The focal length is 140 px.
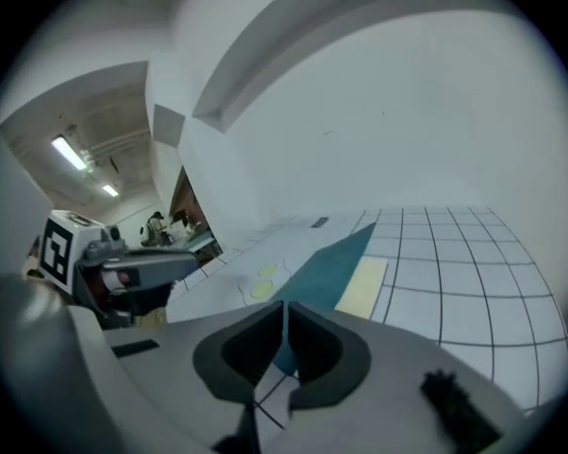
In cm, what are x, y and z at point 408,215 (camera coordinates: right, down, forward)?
(33.5, -3.4, 30.9)

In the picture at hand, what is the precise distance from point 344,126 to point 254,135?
414 mm

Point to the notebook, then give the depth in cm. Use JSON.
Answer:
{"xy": [327, 267], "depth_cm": 24.3}

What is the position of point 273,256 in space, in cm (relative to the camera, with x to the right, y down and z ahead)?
(-2.9, 7.9, 37.0)

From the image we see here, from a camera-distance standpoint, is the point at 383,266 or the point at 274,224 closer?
the point at 383,266

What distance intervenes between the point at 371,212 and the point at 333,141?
259mm

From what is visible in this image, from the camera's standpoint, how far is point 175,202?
2426 millimetres

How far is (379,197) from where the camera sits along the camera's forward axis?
15.57 inches

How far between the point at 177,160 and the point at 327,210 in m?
1.383

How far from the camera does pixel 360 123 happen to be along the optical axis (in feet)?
1.077

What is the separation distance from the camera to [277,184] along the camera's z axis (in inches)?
25.55

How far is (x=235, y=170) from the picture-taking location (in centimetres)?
77.1

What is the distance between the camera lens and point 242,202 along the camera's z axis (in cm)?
80.7

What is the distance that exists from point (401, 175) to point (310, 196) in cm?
33.2

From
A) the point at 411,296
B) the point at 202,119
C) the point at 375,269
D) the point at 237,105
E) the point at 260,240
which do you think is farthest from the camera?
the point at 202,119

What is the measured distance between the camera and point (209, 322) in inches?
2.60

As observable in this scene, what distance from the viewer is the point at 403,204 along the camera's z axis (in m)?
0.354

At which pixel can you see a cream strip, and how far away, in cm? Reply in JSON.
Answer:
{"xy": [363, 285], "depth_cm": 18.0}

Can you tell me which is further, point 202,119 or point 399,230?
point 202,119
